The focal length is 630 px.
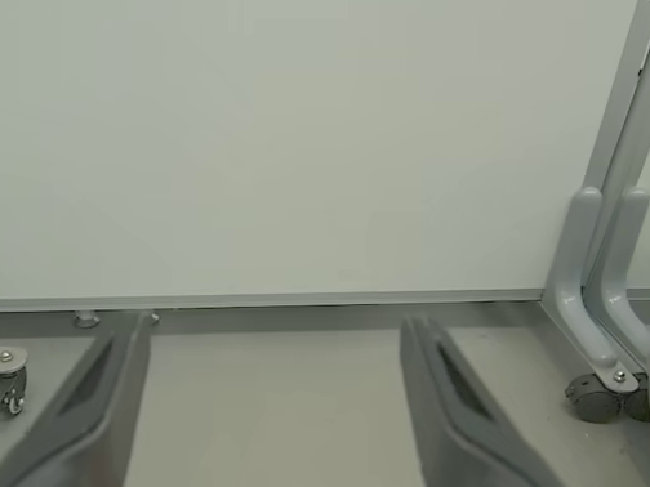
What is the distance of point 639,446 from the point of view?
78.5 cm

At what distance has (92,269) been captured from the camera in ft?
2.64

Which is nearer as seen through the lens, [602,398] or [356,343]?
[602,398]

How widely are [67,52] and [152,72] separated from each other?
0.306 ft

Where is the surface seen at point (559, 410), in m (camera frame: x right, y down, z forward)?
(0.299, 0.215, 0.827)

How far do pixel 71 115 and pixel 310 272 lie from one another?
1.191 feet

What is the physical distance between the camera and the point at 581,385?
0.81m

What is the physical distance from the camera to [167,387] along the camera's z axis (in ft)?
2.62

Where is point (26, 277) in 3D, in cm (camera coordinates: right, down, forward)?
(-39.3, 4.3, 79.3)

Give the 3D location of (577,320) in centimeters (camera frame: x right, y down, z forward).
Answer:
(33.7, 10.5, 88.1)

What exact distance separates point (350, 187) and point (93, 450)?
74.8 cm

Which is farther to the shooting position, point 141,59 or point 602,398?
point 602,398

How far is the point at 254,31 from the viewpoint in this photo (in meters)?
0.71

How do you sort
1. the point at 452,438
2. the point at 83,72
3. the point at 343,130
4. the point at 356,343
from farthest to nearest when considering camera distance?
the point at 356,343, the point at 343,130, the point at 83,72, the point at 452,438

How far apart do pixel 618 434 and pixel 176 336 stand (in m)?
0.59

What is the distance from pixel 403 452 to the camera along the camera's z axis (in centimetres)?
74.0

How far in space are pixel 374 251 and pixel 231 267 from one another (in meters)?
0.19

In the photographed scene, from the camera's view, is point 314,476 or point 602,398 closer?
point 314,476

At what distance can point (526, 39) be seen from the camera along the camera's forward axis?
30.22 inches

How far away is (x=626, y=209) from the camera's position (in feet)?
2.90

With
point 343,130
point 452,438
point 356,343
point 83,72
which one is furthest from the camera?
point 356,343

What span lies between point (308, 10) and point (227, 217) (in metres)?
0.26

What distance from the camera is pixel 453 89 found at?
0.78 metres
